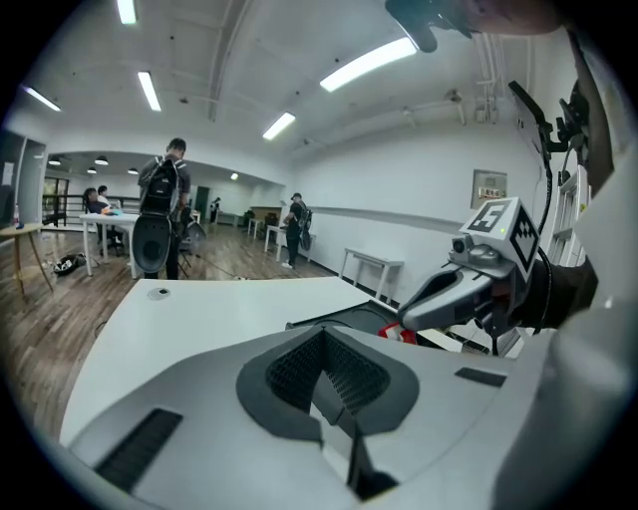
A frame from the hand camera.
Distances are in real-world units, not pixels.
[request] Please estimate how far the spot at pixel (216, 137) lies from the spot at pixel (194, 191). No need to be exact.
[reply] A straight line from the spot at pixel (216, 137) to the spot at pixel (194, 191) would be 7 feet long.
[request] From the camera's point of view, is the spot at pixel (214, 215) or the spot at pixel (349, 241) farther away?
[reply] Looking at the spot at pixel (349, 241) and the spot at pixel (214, 215), the one further back is the spot at pixel (214, 215).
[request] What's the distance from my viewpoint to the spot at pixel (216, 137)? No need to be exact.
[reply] Looking through the camera, the spot at pixel (216, 137) is about 9 feet away.
